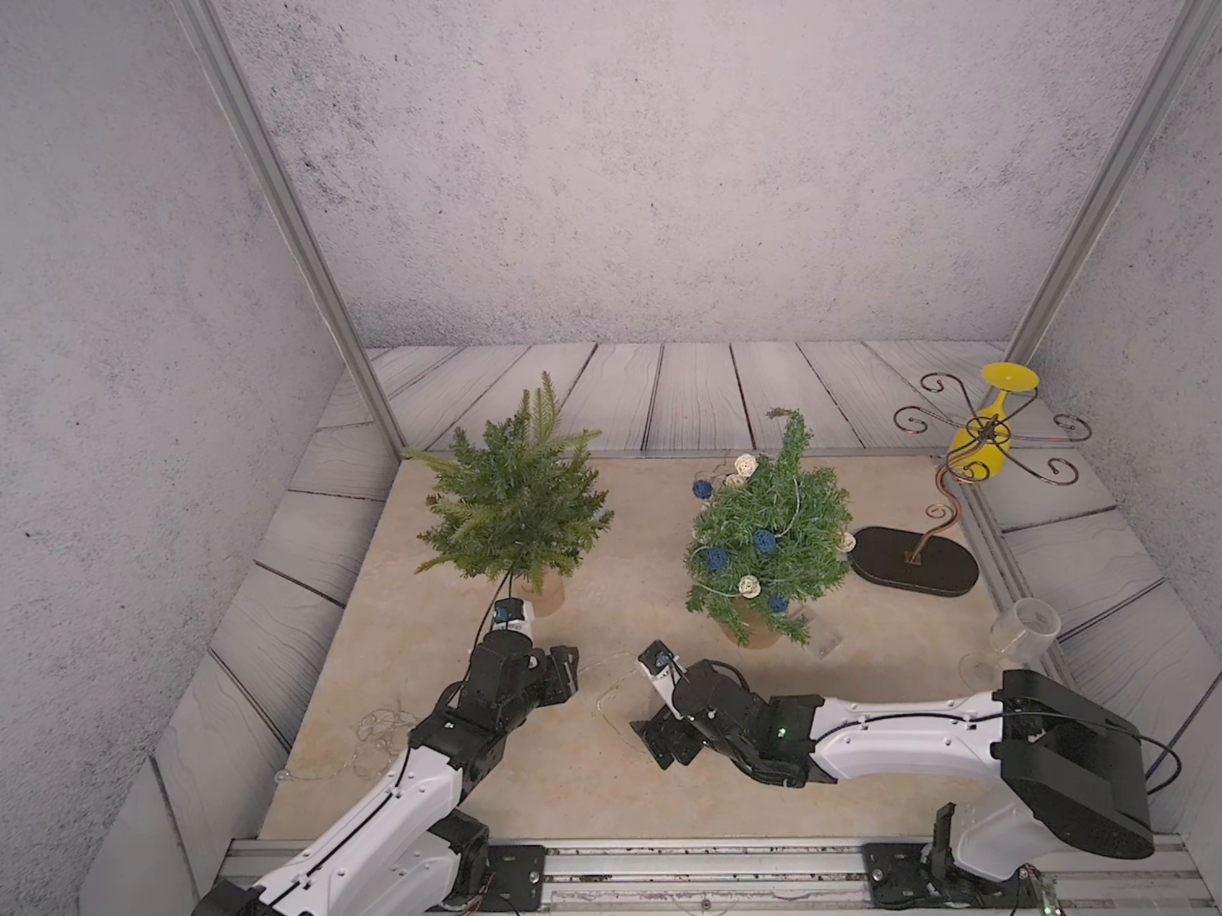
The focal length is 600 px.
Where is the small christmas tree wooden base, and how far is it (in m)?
(749, 623), 0.835 m
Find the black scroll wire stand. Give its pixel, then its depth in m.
(988, 440), 0.822 m
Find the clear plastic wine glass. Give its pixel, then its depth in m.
(1026, 627), 0.775 m
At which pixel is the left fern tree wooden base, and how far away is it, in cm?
(521, 499), 72.2 cm
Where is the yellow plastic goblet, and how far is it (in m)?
(980, 448), 0.840 m
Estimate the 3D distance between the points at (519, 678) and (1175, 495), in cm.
86.2
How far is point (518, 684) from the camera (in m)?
0.68
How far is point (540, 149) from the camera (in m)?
0.84
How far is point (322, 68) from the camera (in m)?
0.76
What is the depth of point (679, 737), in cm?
72.4
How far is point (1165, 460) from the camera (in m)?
0.79
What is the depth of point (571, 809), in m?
0.81
